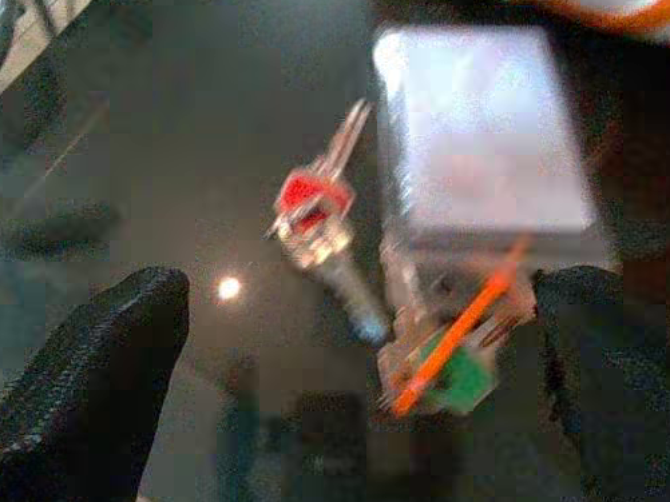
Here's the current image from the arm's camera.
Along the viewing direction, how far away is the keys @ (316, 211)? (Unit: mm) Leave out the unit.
164
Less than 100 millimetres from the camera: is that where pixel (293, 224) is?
No.
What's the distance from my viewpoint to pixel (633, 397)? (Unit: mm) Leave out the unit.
72
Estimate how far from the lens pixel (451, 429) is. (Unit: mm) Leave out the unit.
145
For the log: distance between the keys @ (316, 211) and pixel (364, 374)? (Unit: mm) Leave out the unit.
50
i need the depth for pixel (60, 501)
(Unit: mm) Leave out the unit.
61
